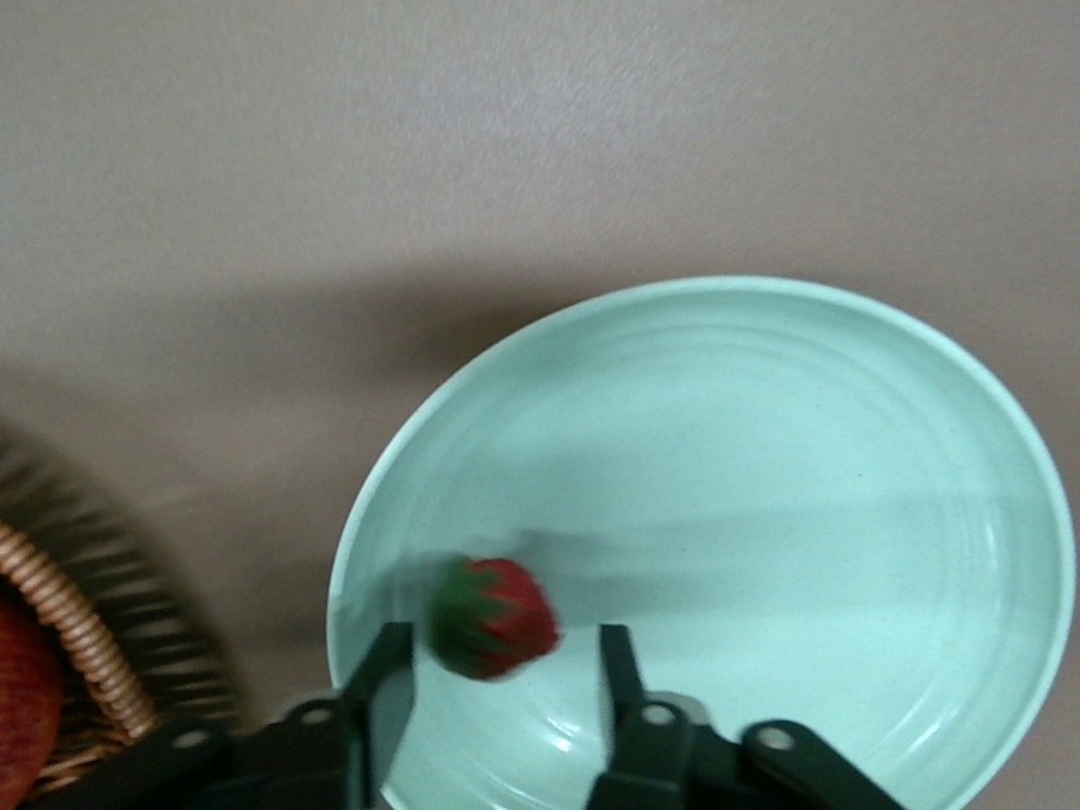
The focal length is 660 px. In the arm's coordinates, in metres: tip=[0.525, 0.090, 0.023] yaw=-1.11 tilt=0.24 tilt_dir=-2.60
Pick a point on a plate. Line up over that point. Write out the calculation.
Plate: pixel (792, 490)
Going straight down, the gripper lands at: (504, 659)
Error right in the image ≈ 0.080 m
Error up in the image ≈ 0.032 m
Image right, in the arm's axes = (cos(yaw), sin(yaw)) = (cos(-1.11), sin(-1.11)) = (0.445, -0.896)
Image up, in the arm's axes = (-sin(yaw), cos(yaw)) = (0.896, 0.445)
Move = error right · image right + error up · image up = 0.080 · (0.445, -0.896) + 0.032 · (0.896, 0.445) = (0.064, -0.057) m
New position = tip + move = (0.525, 0.090) + (0.064, -0.057) = (0.589, 0.033) m
Length of the move = √(0.064² + (-0.057)²) = 0.086 m
Already lined up (within 0.02 m)? 0.086 ≥ 0.02, so no
